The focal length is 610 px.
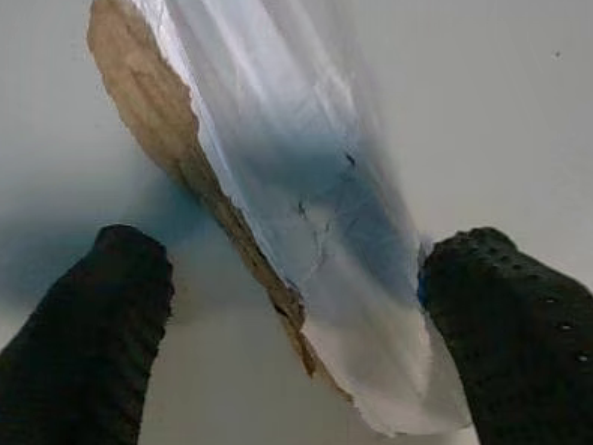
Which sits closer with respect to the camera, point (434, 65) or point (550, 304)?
point (550, 304)

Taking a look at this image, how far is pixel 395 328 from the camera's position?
0.100m

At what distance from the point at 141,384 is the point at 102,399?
0.014 m

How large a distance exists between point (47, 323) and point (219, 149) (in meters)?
0.035

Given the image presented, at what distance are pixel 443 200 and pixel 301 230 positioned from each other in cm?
3.7

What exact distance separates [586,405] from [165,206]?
6.5cm

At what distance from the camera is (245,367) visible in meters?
0.103

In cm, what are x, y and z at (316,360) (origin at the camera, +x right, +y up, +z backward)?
(0.3, -2.3, -10.4)

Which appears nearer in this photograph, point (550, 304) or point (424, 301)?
point (550, 304)

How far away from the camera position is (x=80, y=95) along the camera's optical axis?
94 millimetres

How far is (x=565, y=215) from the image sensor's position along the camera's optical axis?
0.418 ft

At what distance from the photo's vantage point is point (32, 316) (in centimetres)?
7.2

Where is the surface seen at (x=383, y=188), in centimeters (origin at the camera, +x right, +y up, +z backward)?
(1.4, 0.6, -10.0)

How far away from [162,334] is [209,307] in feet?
0.046

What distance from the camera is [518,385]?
71 millimetres

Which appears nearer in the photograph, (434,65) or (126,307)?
(126,307)

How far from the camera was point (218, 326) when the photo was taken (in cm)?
10.3

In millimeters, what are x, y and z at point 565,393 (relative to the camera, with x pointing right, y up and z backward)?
(28, -18, -65)

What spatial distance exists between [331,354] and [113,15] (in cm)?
6.2

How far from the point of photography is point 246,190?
3.60 inches

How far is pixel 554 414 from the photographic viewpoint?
0.217 feet
